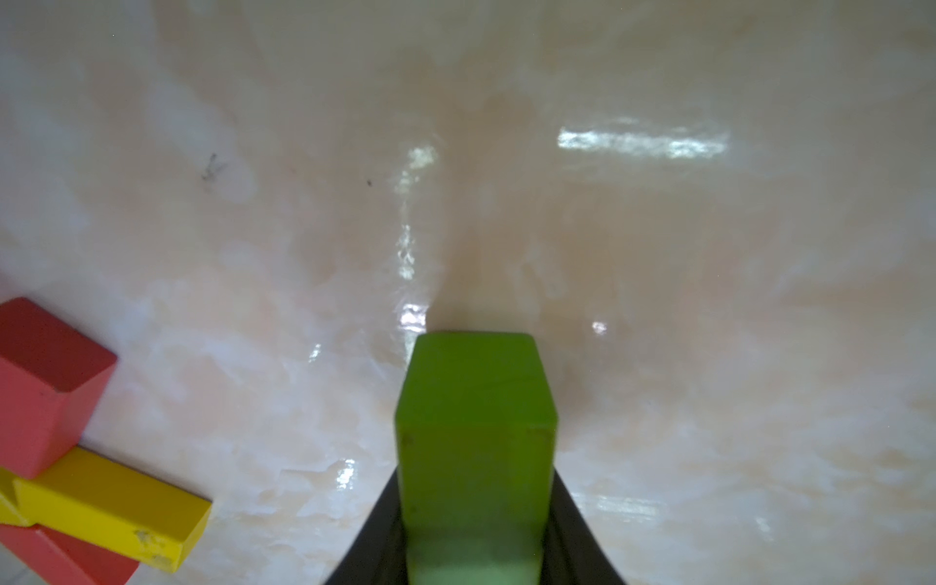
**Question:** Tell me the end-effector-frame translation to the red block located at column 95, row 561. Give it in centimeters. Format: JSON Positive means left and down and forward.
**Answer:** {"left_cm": 17.6, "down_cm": 9.0, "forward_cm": 1.9}

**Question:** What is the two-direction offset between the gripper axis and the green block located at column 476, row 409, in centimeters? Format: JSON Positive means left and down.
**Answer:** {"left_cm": -0.1, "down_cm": -3.7}

